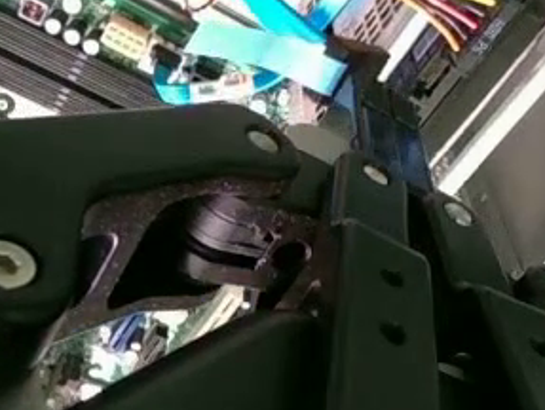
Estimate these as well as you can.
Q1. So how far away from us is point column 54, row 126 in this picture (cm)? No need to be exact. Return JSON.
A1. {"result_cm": 9}

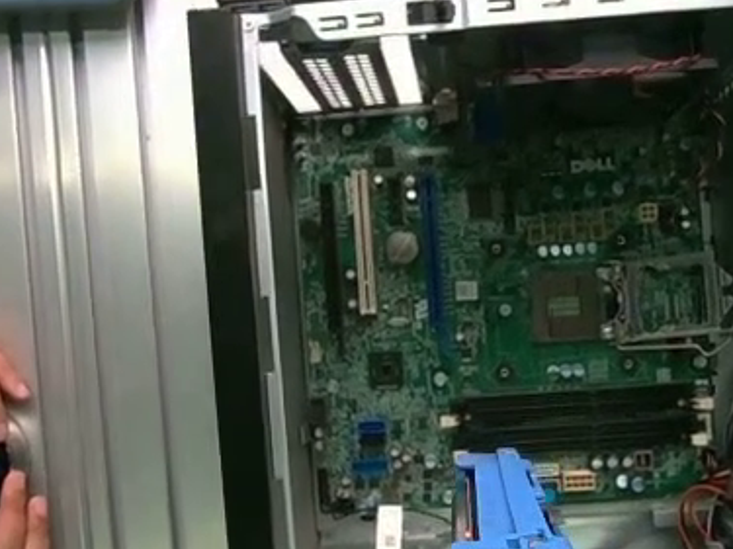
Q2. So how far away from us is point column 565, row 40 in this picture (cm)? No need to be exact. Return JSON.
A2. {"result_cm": 32}

